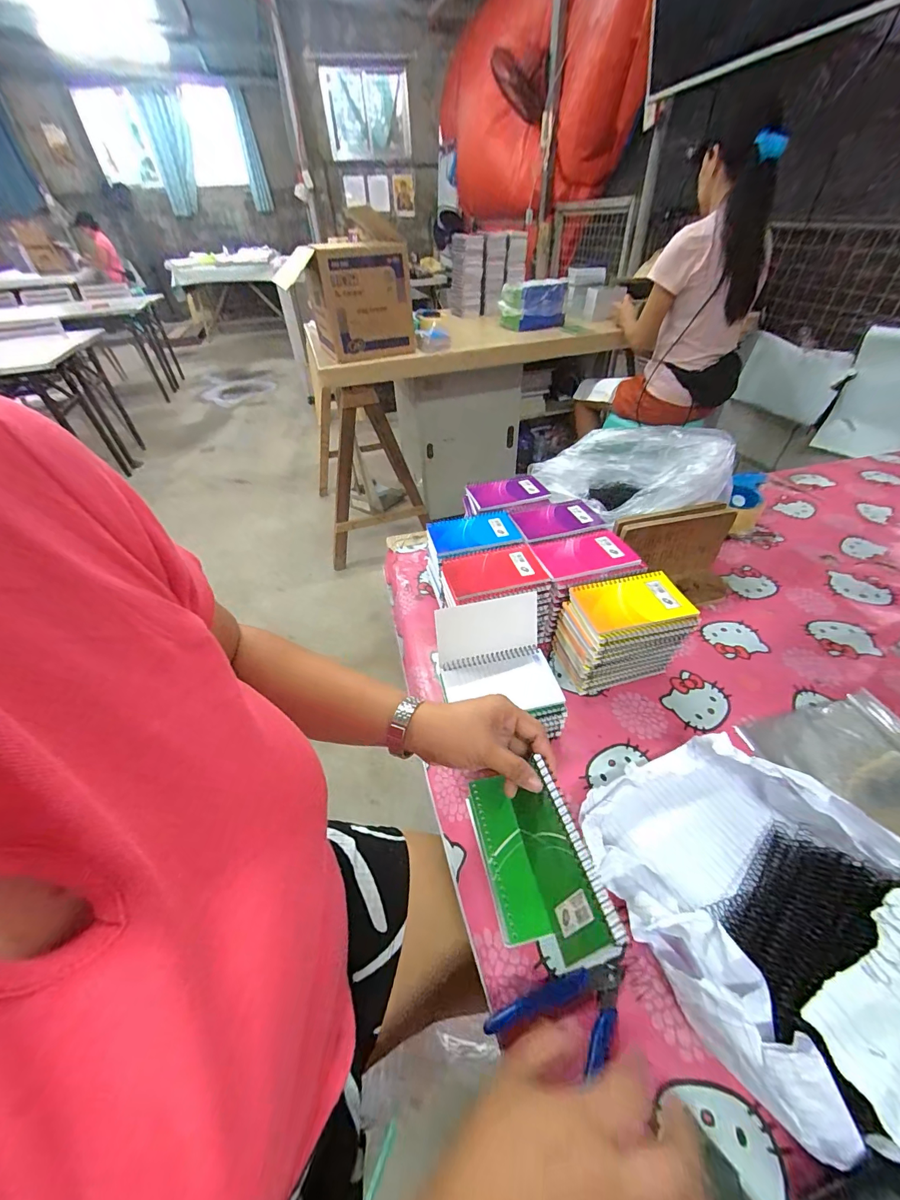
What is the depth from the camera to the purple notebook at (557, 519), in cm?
65.6
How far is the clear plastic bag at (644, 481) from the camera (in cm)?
66.9
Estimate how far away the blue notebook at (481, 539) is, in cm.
63.6
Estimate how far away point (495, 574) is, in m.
0.565
